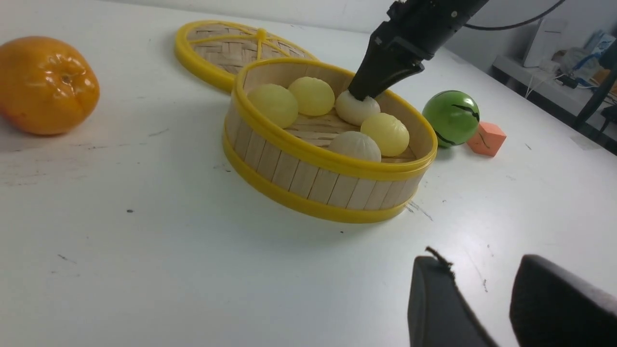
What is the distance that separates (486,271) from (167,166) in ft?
1.026

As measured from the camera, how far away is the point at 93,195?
33.8 centimetres

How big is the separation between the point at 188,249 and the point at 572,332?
0.275 metres

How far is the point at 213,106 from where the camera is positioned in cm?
50.8

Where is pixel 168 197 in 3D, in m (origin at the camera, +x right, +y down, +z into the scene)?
(-0.118, 0.016, 0.361)

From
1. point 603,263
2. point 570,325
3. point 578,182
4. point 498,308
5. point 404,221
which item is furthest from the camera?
point 578,182

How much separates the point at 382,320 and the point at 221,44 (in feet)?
1.395

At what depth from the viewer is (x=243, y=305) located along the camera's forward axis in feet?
0.978

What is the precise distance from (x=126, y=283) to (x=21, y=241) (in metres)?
0.073

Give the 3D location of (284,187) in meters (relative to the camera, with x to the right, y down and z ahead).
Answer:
(-0.024, 0.008, 0.394)

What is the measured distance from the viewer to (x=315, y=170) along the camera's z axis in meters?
0.375

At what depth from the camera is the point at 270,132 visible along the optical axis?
37.8 centimetres

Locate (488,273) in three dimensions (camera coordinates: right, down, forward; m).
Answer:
(0.168, 0.089, 0.413)

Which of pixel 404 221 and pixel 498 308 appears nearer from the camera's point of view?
pixel 498 308

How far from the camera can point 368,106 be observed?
0.494 metres

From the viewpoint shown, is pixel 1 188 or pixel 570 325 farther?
pixel 1 188

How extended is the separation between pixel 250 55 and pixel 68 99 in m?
0.280

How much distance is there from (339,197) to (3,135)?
286mm

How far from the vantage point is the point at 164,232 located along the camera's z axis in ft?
1.080

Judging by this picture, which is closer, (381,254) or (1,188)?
(1,188)

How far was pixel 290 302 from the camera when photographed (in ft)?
1.024

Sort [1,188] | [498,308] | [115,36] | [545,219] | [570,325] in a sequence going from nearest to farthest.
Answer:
1. [570,325]
2. [1,188]
3. [498,308]
4. [545,219]
5. [115,36]

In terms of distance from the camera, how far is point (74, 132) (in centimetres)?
39.1
